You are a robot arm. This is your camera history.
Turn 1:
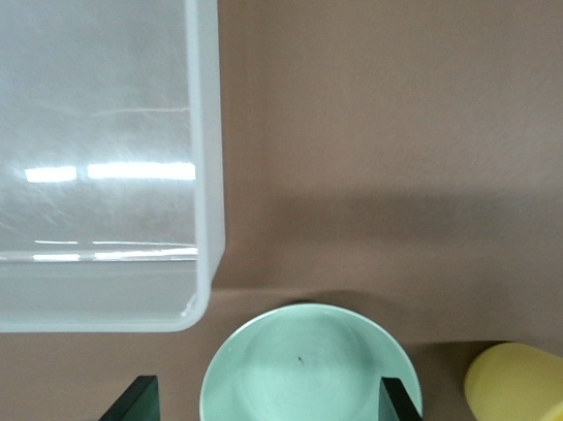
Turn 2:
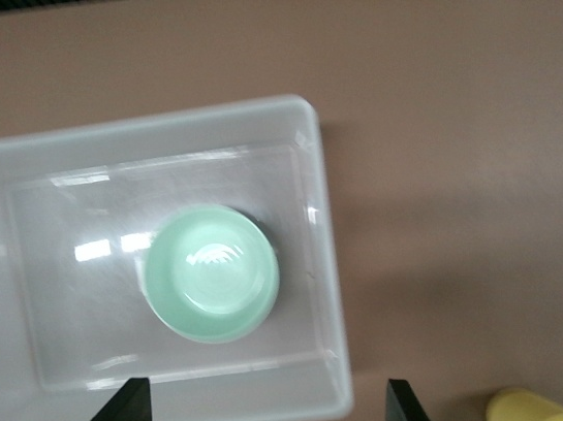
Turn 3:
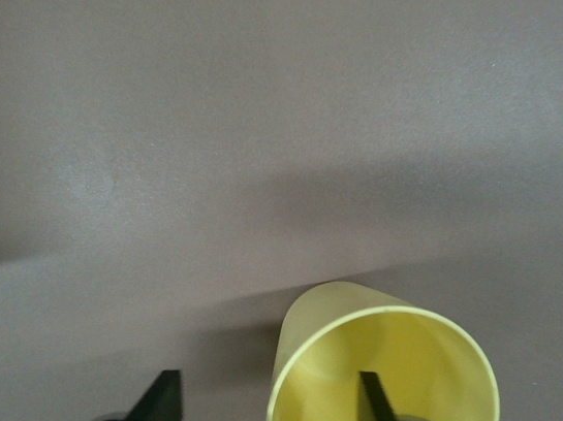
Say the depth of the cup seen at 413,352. Around 18.1 centimeters
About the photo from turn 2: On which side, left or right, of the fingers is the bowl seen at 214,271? Left
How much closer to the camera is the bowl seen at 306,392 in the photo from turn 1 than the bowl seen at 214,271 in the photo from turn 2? 13.6 centimeters
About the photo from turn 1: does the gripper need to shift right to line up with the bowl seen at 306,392 Yes
